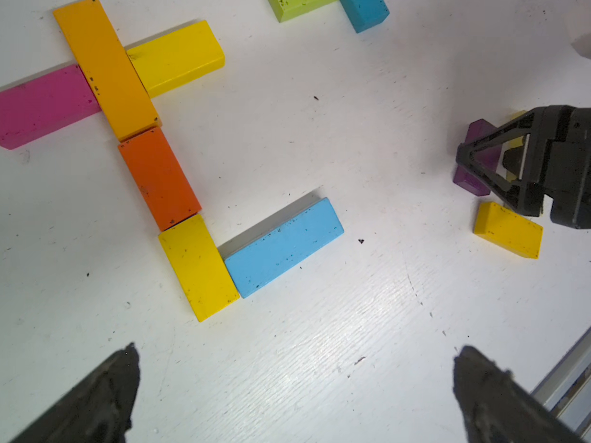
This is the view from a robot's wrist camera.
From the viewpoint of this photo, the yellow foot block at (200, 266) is 21.2cm away.
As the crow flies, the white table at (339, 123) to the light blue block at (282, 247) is 10.8cm.
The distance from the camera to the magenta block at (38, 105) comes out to 20.1cm.
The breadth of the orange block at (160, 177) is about 2.9cm.
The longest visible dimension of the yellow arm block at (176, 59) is 5.9cm.
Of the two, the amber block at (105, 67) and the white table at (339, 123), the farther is the white table.
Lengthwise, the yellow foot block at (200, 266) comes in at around 6.0cm.
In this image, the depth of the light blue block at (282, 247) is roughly 22.8cm.
